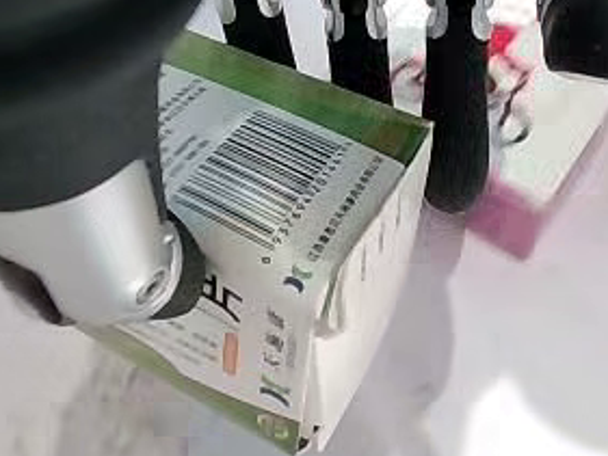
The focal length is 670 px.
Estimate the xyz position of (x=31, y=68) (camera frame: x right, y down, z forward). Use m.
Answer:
(-0.019, -0.011, 0.051)

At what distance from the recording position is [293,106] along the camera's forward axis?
11.9cm

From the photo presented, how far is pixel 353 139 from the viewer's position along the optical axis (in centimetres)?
11.4

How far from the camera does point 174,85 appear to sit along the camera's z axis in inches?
4.83

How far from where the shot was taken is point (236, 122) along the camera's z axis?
117mm

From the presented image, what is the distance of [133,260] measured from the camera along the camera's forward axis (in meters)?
0.078

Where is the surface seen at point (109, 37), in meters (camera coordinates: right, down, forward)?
(-0.014, -0.014, 0.052)

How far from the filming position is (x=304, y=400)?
4.22 inches

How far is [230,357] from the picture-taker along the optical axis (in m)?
0.111

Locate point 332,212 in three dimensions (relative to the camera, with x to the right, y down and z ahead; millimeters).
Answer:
(5, -2, 105)

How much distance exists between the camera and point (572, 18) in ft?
0.314

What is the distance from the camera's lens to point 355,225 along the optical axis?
0.336 feet
